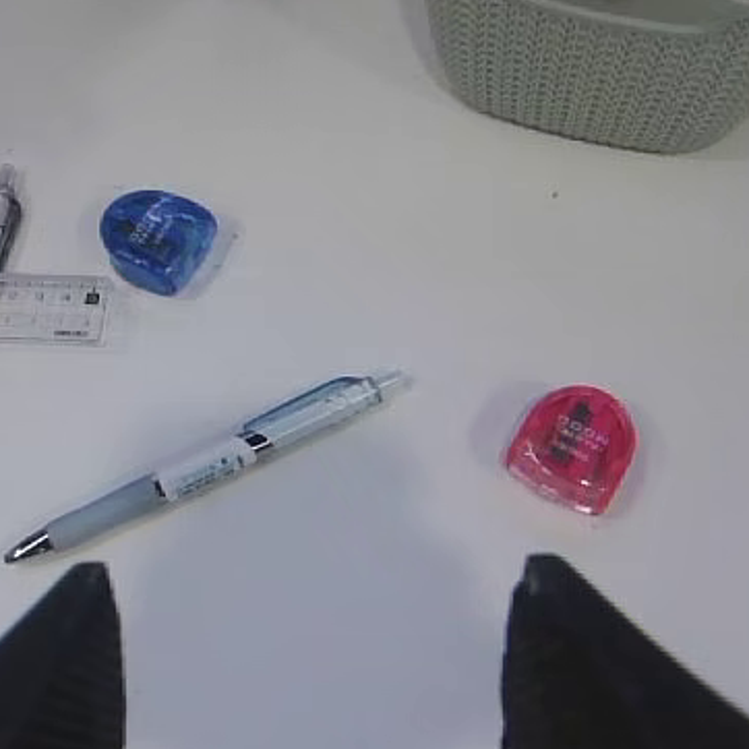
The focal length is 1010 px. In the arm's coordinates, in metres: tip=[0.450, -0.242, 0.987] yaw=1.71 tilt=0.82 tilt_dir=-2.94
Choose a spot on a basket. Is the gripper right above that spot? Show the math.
Basket: at (650, 63)
Where the gripper would land: (336, 715)
Gap right in the image ~ 0.114 m
Gap up in the image ~ 0.211 m
Image right, in the arm's axes = (cos(yaw), sin(yaw)) = (cos(1.71), sin(1.71)) = (-0.139, 0.990)
Image up, in the arm's axes = (-sin(yaw), cos(yaw)) = (-0.990, -0.139)
Move = gap right * image right + gap up * image up = 0.114 * (-0.139, 0.990) + 0.211 * (-0.990, -0.139) = (-0.225, 0.084) m
New position = tip + move = (0.450, -0.242) + (-0.225, 0.084) = (0.225, -0.158) m
Length of the move = sqrt((-0.225)**2 + 0.084**2) = 0.240 m
Lined up (within 0.02 m)? 0.240 >= 0.02, so no
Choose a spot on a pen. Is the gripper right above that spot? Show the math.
Pen: at (338, 402)
Where the gripper would land: (336, 715)
Gap right in the image ~ 0.002 m
Gap up in the image ~ 0.104 m
Image right, in the arm's axes = (cos(yaw), sin(yaw)) = (cos(1.71), sin(1.71)) = (-0.139, 0.990)
Image up, in the arm's axes = (-sin(yaw), cos(yaw)) = (-0.990, -0.139)
Move = gap right * image right + gap up * image up = 0.002 * (-0.139, 0.990) + 0.104 * (-0.990, -0.139) = (-0.103, -0.012) m
New position = tip + move = (0.450, -0.242) + (-0.103, -0.012) = (0.347, -0.254) m
Length of the move = sqrt((-0.103)**2 + (-0.012)**2) = 0.104 m
Lined up (within 0.02 m)? 0.104 >= 0.02, so no
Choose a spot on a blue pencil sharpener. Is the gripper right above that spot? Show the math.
Blue pencil sharpener: at (158, 236)
Where the gripper would land: (336, 715)
Gap right in the image ~ -0.064 m
Gap up in the image ~ 0.173 m
Image right, in the arm's axes = (cos(yaw), sin(yaw)) = (cos(1.71), sin(1.71)) = (-0.139, 0.990)
Image up, in the arm's axes = (-sin(yaw), cos(yaw)) = (-0.990, -0.139)
Move = gap right * image right + gap up * image up = -0.064 * (-0.139, 0.990) + 0.173 * (-0.990, -0.139) = (-0.162, -0.087) m
New position = tip + move = (0.450, -0.242) + (-0.162, -0.087) = (0.288, -0.329) m
Length of the move = sqrt((-0.162)**2 + (-0.087)**2) = 0.184 m
Lined up (within 0.02 m)? 0.184 >= 0.02, so no
